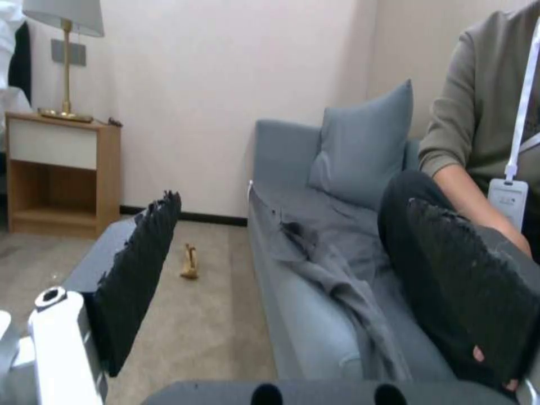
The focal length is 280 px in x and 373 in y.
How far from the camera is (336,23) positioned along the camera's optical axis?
1.87m

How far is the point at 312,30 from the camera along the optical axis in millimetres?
1853

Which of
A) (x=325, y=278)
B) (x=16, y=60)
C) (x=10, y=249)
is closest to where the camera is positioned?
(x=325, y=278)

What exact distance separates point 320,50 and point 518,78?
1427 millimetres

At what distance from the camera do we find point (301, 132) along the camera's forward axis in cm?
179.2

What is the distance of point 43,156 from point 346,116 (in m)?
1.57

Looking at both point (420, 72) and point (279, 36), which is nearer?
point (420, 72)

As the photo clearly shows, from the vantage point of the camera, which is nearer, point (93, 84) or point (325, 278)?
point (325, 278)

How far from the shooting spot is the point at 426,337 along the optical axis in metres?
0.51

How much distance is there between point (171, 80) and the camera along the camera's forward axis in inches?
69.33

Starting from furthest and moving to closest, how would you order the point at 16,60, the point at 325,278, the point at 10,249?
the point at 16,60, the point at 10,249, the point at 325,278

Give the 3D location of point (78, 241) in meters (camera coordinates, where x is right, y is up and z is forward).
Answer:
(-0.970, -0.147, 1.370)

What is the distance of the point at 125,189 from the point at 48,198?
403mm

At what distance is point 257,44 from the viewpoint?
5.938 feet

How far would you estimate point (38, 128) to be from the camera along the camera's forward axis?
1288 mm

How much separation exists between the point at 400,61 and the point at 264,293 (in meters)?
1.29

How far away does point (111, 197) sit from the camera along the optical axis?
1.57 m

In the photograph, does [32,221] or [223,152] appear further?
[223,152]

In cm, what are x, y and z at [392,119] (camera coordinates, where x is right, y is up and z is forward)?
(58.0, 29.8, 130.7)

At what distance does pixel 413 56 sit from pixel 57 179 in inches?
81.74

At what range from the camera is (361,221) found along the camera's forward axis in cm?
111.6

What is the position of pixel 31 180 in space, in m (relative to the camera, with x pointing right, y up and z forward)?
(-1.262, 0.086, 1.435)

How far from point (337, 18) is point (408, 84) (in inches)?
32.38
